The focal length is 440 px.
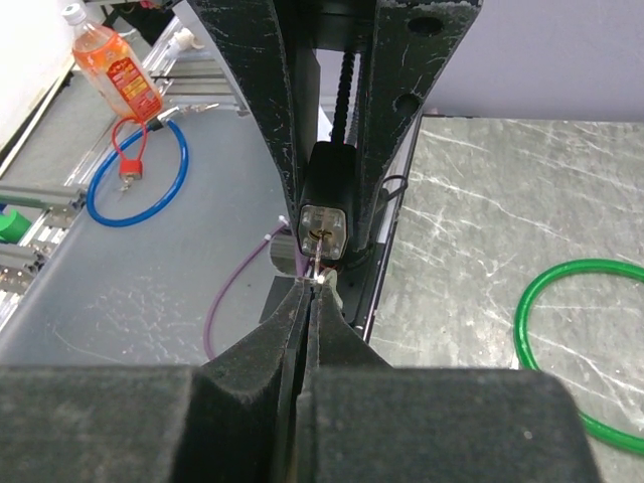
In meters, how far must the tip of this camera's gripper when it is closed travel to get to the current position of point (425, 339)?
0.36

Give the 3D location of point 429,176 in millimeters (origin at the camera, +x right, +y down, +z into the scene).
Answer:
(148, -89, 599)

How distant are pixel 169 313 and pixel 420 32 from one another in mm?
532

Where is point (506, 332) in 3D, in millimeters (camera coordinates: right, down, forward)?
(196, 96, 458)

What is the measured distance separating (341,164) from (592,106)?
0.60 meters

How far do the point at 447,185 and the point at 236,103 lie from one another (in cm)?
40.0

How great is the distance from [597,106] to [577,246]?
239 millimetres

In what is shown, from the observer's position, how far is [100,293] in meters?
0.61

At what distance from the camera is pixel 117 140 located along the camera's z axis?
2.598ft

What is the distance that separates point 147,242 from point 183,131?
23.4 centimetres

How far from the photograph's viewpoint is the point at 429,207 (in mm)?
570

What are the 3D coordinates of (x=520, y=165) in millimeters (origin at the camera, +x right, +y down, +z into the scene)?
(265, -101, 575)

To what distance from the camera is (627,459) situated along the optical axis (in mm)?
375

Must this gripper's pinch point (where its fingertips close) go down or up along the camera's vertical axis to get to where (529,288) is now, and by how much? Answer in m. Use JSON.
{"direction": "down", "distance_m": 0.033}

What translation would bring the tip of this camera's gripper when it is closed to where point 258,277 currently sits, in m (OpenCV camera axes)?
(-0.079, 0.028, 0.414)

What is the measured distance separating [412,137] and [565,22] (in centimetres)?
23.4

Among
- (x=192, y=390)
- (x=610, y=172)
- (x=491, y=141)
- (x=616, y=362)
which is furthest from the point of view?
(x=491, y=141)

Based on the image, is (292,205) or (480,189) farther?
(480,189)

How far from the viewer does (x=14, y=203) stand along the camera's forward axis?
2.478ft

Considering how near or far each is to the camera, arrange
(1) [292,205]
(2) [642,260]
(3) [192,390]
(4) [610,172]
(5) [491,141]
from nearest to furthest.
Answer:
(3) [192,390] < (1) [292,205] < (2) [642,260] < (4) [610,172] < (5) [491,141]

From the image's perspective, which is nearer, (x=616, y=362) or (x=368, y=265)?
(x=616, y=362)

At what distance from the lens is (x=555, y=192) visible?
0.54 meters

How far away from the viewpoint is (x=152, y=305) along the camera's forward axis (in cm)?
57.6

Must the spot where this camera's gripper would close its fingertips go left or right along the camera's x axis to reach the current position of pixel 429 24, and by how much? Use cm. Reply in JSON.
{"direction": "right", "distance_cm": 2.7}

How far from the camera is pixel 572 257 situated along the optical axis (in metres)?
0.49

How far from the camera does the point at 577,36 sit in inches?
21.01

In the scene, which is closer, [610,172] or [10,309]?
[610,172]
